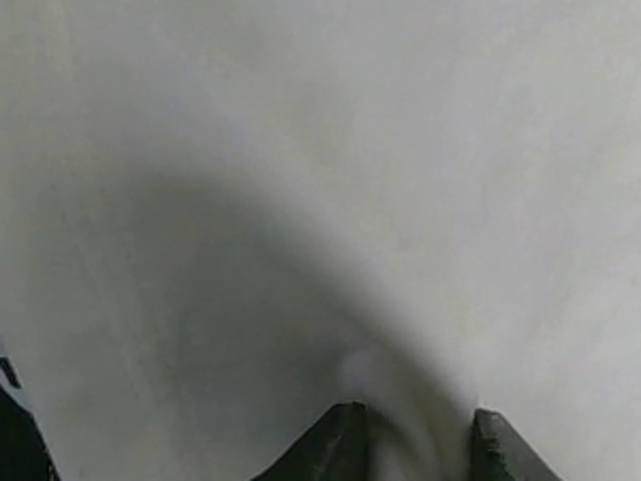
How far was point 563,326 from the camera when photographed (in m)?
0.158

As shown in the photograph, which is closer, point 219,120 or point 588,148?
point 219,120

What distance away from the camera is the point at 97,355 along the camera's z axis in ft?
0.437

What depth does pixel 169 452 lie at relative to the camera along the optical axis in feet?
0.456

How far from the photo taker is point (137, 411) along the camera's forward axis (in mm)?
136

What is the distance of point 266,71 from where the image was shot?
134 mm

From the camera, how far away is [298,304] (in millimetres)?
142

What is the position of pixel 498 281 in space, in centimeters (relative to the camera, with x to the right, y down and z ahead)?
(3.3, 0.8, 15.3)

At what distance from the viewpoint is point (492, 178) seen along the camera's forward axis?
149 mm

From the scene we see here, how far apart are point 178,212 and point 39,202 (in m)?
0.020

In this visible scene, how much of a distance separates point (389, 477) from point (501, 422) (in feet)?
0.093

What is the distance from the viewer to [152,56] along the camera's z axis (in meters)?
0.129

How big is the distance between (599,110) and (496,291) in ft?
0.128

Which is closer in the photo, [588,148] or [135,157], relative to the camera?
[135,157]

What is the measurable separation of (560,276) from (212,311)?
0.218ft

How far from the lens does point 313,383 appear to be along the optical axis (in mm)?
145

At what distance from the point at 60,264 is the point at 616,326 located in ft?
0.342

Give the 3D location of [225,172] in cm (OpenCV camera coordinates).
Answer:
(-1.4, -1.0, 13.5)

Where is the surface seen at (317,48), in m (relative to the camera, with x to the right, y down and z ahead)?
(0.000, -0.030, 0.136)

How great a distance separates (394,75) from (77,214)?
0.055m
